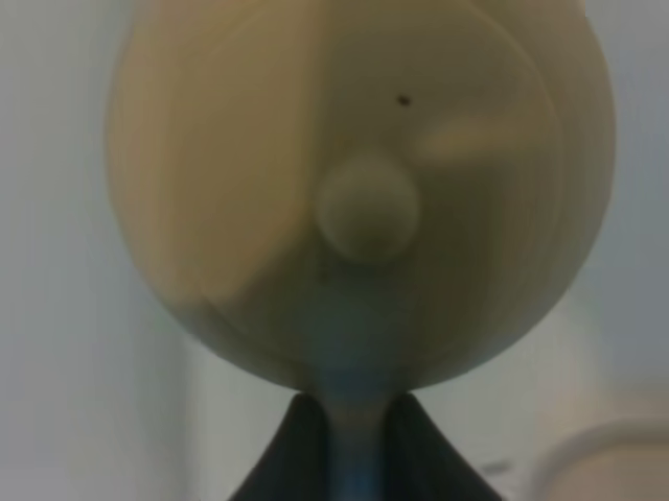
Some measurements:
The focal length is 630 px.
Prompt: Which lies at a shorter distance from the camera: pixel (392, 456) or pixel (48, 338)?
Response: pixel (392, 456)

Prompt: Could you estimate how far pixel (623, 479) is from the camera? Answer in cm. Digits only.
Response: 24.1

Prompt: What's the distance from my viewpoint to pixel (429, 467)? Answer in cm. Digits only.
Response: 9.1

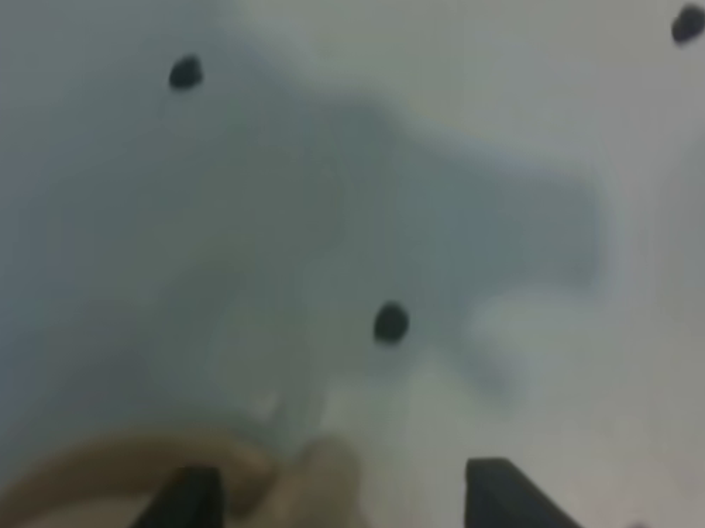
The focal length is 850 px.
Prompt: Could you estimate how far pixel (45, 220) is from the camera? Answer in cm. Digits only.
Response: 19.8

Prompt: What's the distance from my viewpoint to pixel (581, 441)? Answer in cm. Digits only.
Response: 19.7

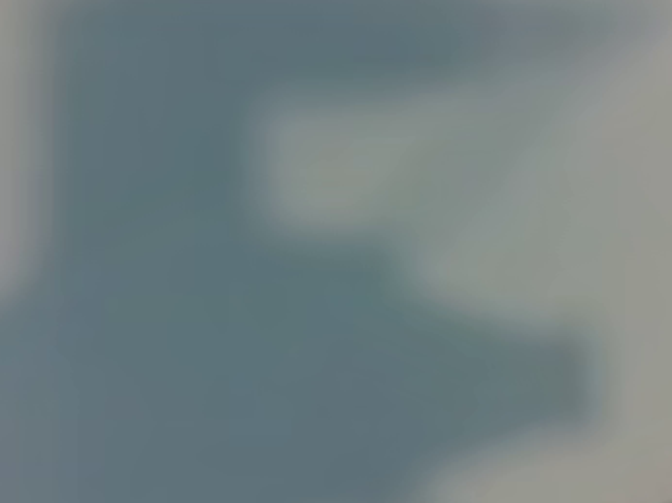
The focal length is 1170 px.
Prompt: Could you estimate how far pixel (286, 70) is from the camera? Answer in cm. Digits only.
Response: 30.3

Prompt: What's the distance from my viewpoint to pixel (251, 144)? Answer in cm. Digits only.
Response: 30.2

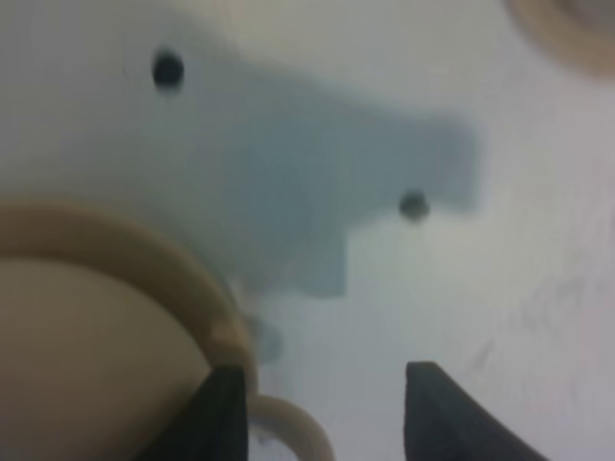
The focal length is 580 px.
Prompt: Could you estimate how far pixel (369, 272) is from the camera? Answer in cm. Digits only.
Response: 16.5

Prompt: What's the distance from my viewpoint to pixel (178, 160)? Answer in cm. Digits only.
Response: 15.3

